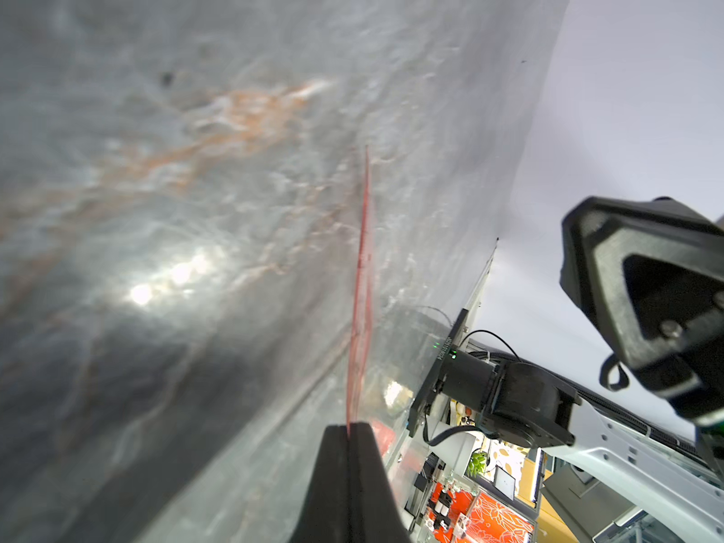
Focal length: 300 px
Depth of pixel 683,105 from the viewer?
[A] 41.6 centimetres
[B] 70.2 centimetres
A
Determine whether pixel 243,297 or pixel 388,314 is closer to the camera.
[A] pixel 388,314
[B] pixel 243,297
B
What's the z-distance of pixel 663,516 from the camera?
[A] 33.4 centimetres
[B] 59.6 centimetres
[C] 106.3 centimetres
A
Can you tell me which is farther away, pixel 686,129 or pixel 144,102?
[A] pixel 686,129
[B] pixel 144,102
A
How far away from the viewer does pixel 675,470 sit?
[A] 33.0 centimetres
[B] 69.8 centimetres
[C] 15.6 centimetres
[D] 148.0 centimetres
A
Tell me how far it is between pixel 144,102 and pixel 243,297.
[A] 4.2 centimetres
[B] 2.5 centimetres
A
